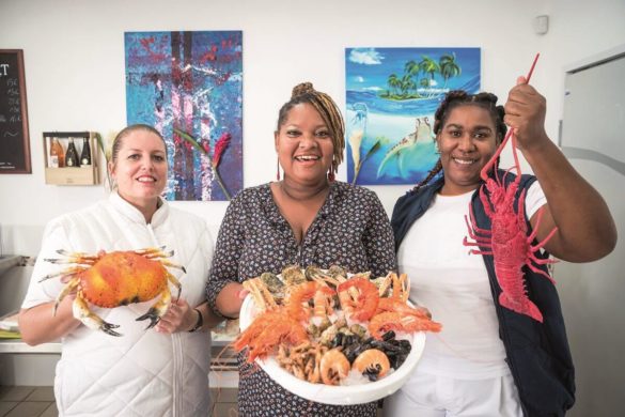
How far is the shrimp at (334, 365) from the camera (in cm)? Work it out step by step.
Edges: (335, 348), (335, 385)
Real span ≈ 9.3 cm
Span in the image = 385 - 348 = 37 px
Focal length ≈ 370 px
Depth = focal length × real span / span in the image = 370 × 9.3 / 37 = 93.0 cm
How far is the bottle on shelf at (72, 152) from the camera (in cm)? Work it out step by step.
Edges: (71, 138), (72, 167)
Real span ≈ 24.5 cm
Span in the image = √((72 - 71)² + (167 - 138)²) = 29 px
Depth = focal length × real span / span in the image = 370 × 24.5 / 29 = 312.6 cm
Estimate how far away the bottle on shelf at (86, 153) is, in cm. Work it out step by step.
Edges: (85, 137), (85, 165)
Real span ≈ 23.9 cm
Span in the image = 165 - 137 = 28 px
Depth = focal length × real span / span in the image = 370 × 23.9 / 28 = 315.8 cm
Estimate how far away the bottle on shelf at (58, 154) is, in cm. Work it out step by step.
Edges: (56, 137), (57, 167)
Real span ≈ 25.1 cm
Span in the image = √((57 - 56)² + (167 - 137)²) = 30 px
Depth = focal length × real span / span in the image = 370 × 25.1 / 30 = 309.6 cm
